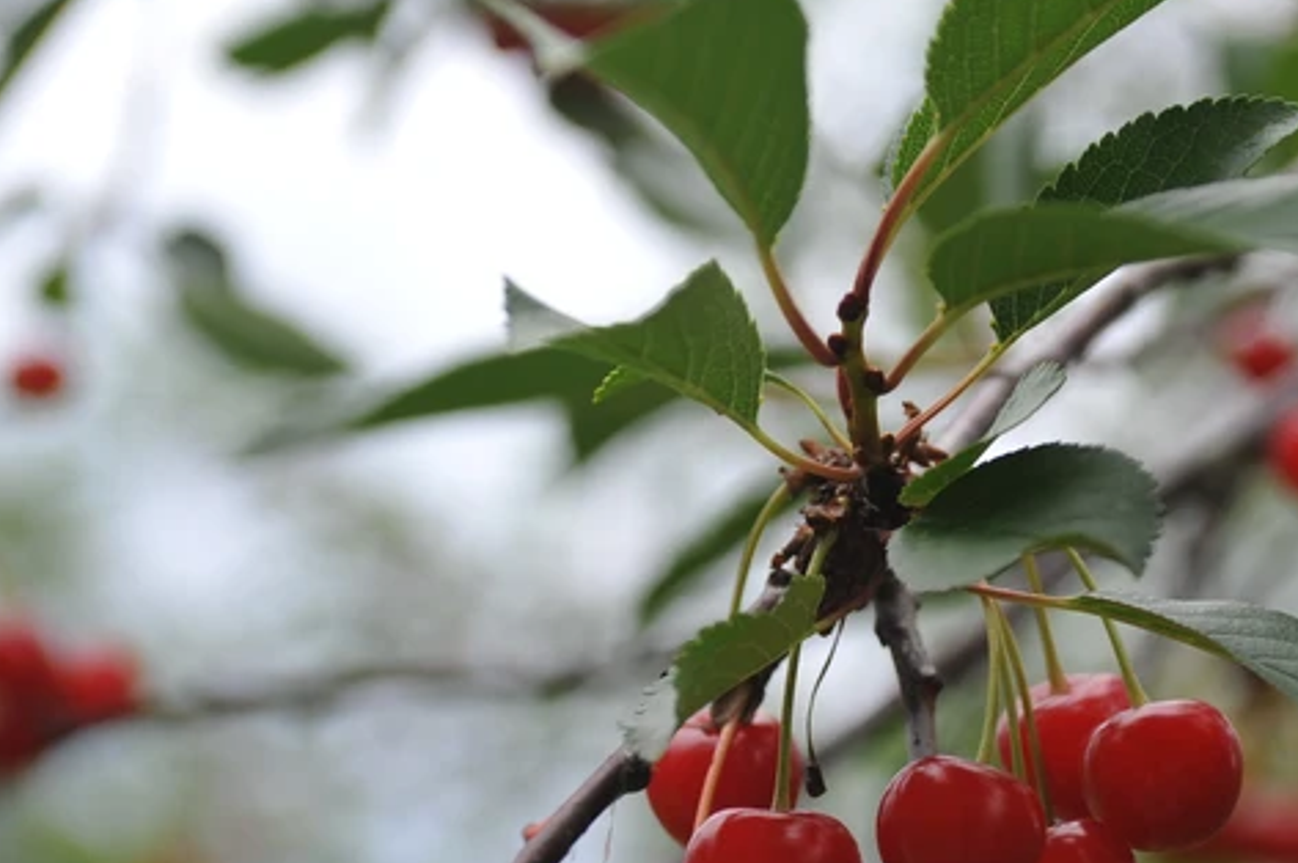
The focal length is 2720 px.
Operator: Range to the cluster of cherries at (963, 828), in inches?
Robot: It's roughly 11.4 inches from the lens.
